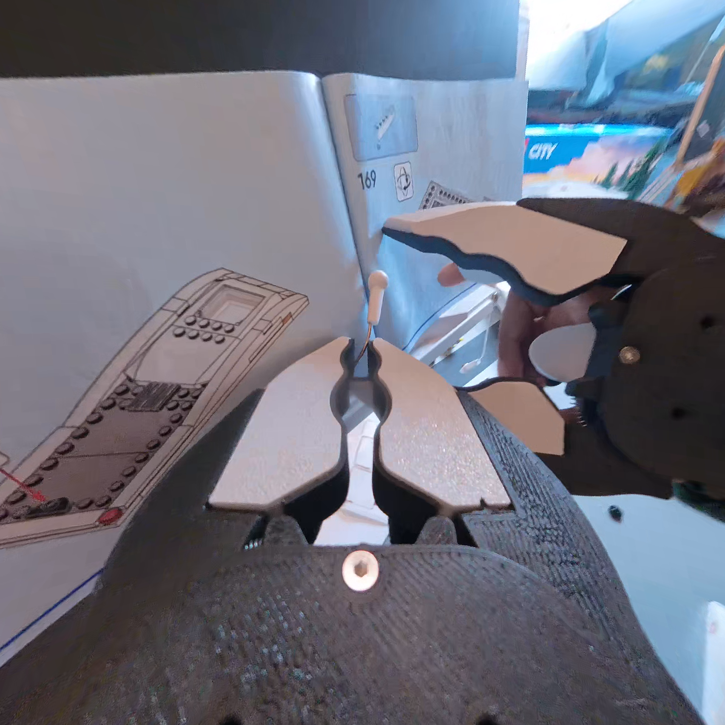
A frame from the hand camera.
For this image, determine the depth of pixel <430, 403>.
9.1 cm
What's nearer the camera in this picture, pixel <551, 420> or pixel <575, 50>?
Pixel <551, 420>
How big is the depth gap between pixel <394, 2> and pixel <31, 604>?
2.6 cm
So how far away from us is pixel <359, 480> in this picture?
28.4 cm
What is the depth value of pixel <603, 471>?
10.8 cm
